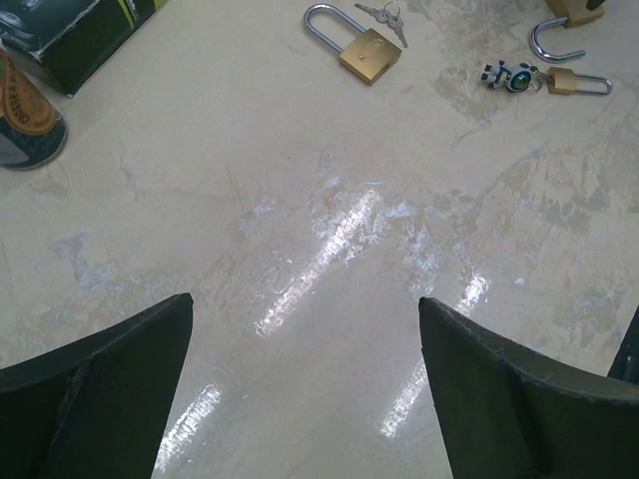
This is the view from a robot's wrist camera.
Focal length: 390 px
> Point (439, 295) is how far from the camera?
14.1 in
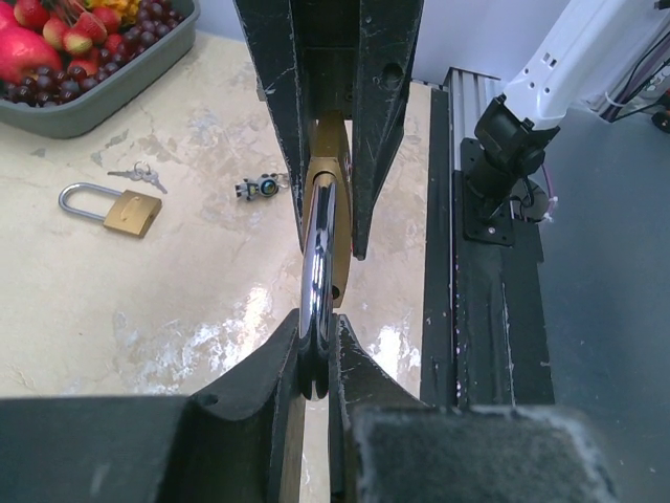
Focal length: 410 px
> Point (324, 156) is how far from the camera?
5.8 in
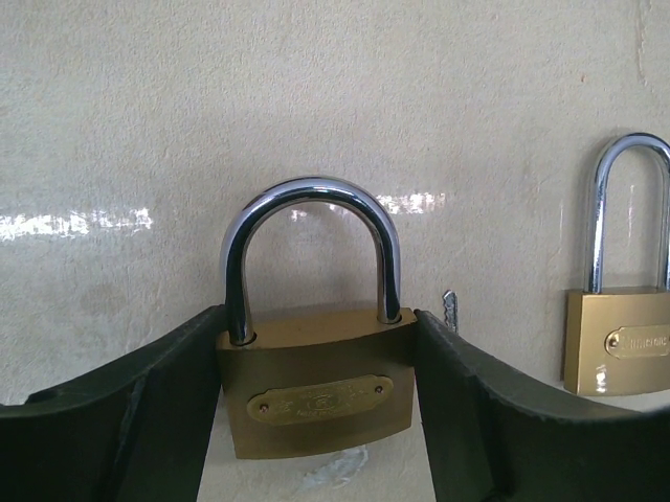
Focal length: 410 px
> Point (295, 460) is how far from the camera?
6.4 in
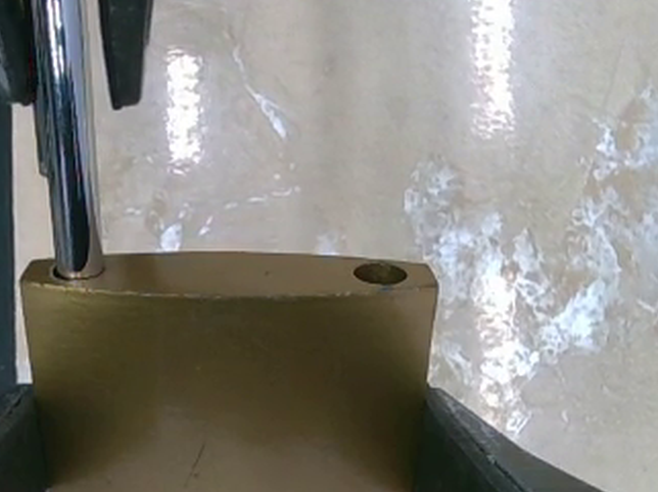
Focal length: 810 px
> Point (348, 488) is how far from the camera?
5.4 in
